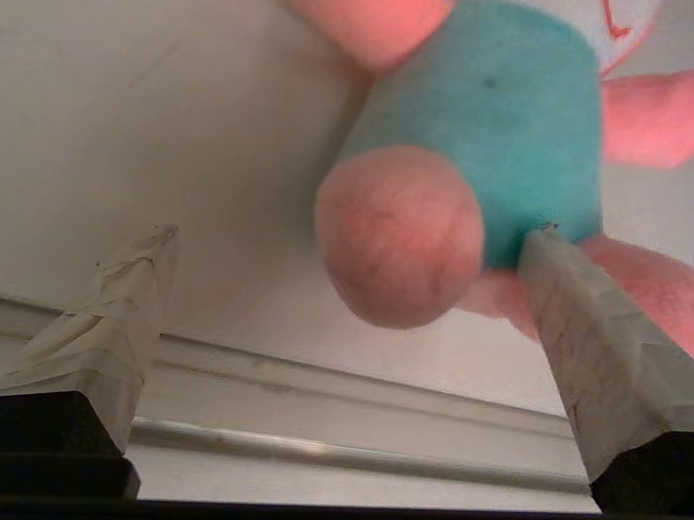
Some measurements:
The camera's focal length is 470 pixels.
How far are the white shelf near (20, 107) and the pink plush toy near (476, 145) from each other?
15.7 centimetres
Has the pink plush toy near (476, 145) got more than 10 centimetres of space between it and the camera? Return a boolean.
true
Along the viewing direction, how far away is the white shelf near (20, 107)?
15.2 centimetres
